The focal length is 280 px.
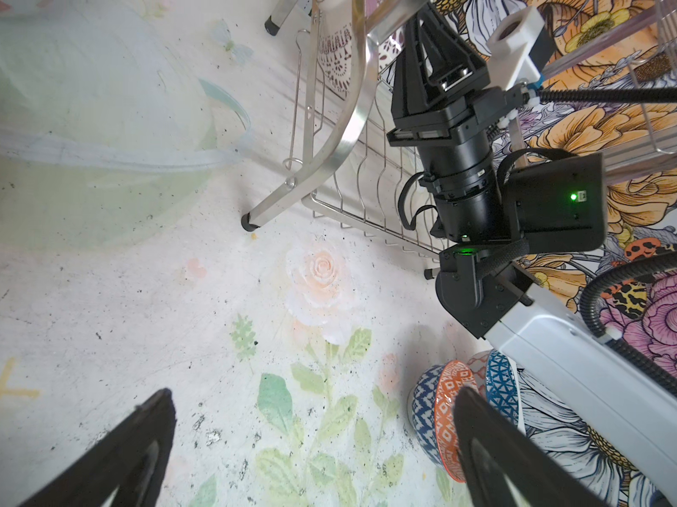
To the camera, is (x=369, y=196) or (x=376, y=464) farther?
(x=369, y=196)

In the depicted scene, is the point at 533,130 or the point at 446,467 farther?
the point at 533,130

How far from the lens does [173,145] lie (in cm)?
22.2

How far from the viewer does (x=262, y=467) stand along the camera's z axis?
23.1 cm

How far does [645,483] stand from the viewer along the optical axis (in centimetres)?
57.1

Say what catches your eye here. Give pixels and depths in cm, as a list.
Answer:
- dish rack (342,149): 16.8 cm

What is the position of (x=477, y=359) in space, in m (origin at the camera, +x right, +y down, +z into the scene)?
(0.201, 0.145, 0.441)

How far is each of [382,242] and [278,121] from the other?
19.8cm

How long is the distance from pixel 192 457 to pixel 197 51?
1.037ft

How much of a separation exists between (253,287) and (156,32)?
221 mm

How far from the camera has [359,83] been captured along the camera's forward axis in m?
0.161

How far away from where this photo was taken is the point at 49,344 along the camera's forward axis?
6.05 inches

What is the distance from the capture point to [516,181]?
246mm

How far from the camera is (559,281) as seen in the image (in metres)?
0.710

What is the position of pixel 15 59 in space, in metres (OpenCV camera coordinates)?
(-0.205, -0.115, 0.160)

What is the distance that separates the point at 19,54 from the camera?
6.37 inches

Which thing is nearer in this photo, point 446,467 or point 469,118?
point 469,118
